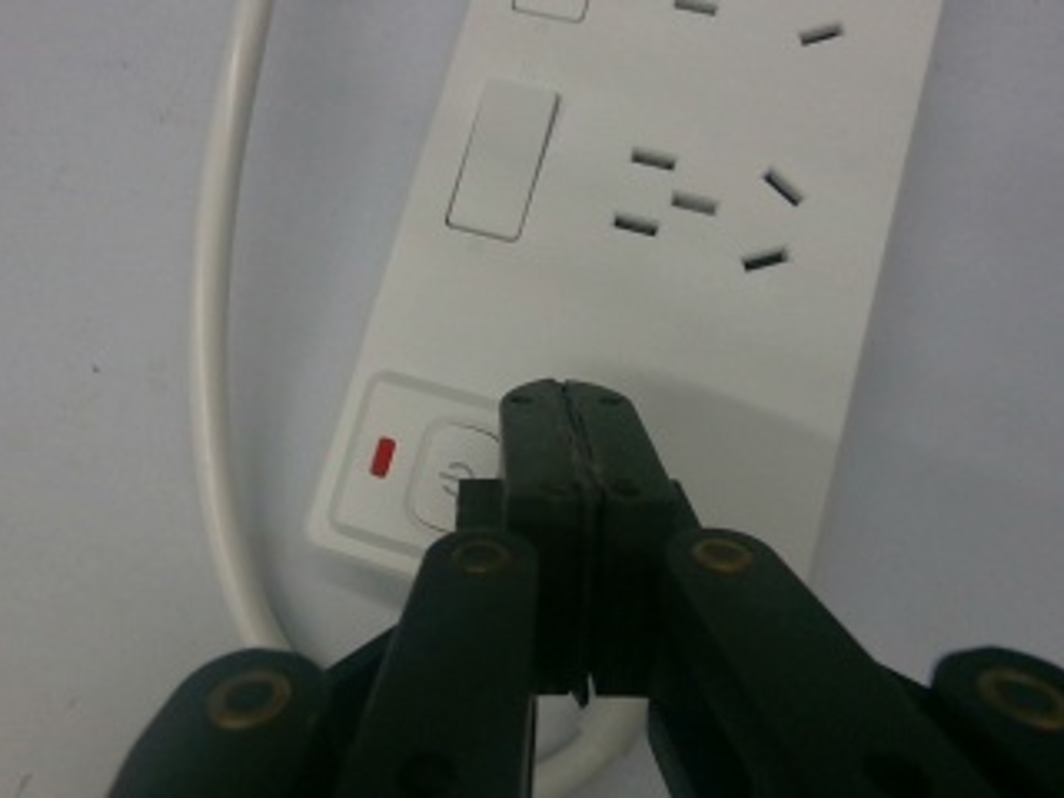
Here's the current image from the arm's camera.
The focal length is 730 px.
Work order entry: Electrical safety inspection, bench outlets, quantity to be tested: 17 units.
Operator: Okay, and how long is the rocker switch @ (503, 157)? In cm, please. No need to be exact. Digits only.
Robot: 3
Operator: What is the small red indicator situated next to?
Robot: The small red indicator is next to a white button with rounded corners.
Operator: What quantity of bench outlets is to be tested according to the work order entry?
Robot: The work order entry specifies that 17 units are to be tested.
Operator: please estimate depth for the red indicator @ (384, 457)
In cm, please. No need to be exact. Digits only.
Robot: 12
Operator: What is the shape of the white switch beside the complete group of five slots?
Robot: The switch is rectangular.
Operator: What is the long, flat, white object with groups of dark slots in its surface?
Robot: A power strip
